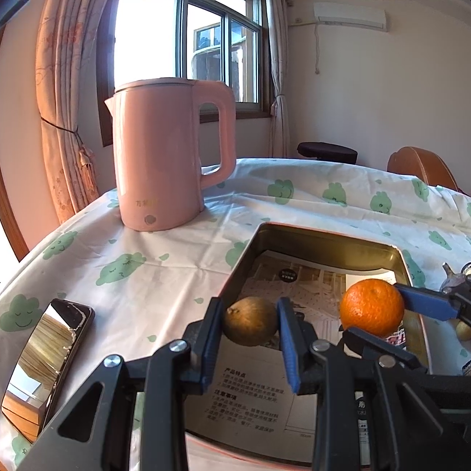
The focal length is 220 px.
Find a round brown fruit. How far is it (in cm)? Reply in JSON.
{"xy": [250, 321], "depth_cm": 10.0}
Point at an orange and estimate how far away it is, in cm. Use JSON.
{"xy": [371, 306], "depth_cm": 11.7}
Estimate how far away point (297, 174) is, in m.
0.376
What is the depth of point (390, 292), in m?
0.120
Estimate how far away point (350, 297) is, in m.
0.131
